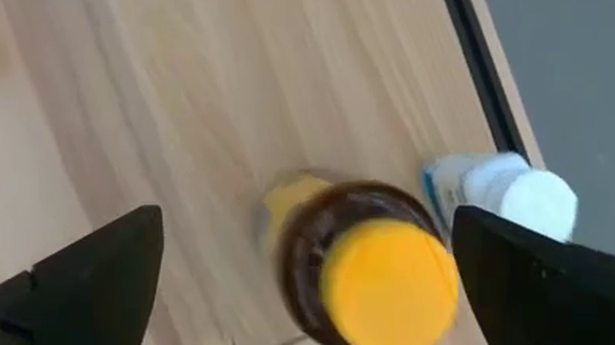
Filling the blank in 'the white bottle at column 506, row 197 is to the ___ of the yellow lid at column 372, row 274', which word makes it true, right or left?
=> right
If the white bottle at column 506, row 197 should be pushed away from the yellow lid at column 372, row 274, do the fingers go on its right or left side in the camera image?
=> left
